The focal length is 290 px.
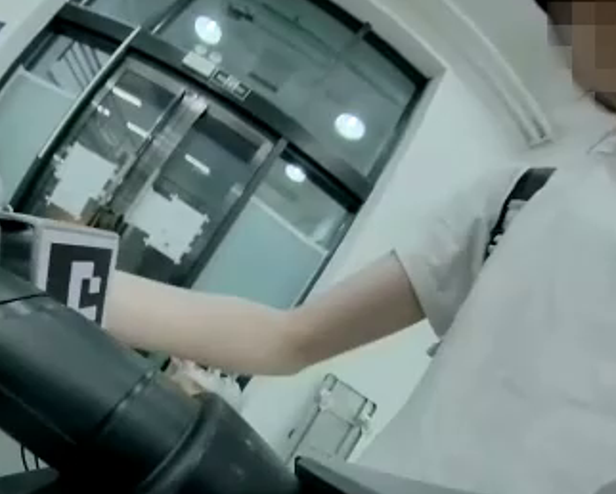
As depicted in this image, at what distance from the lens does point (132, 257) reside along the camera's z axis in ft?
7.152

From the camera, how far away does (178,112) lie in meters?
2.451

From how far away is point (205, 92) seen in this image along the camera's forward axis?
2553mm

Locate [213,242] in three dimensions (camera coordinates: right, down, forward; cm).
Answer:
(-79.4, -6.2, 243.3)

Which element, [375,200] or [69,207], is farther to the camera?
[375,200]

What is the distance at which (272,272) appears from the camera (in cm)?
267.9

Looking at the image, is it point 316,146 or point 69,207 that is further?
point 316,146

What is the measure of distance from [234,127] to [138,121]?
0.862m

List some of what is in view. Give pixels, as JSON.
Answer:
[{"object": "vacuum cleaner hose", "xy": [167, 449]}]

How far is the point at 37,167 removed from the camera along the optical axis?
1.857 meters

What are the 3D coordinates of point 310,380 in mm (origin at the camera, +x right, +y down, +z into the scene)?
(77, 1198, 2534)

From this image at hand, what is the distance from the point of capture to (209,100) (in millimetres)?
2563

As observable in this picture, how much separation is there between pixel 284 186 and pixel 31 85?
2.702 meters

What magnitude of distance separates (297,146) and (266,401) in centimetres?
234.5

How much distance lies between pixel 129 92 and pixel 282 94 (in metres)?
1.471

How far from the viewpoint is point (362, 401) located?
268.8 centimetres

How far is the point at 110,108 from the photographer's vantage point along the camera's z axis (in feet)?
7.284
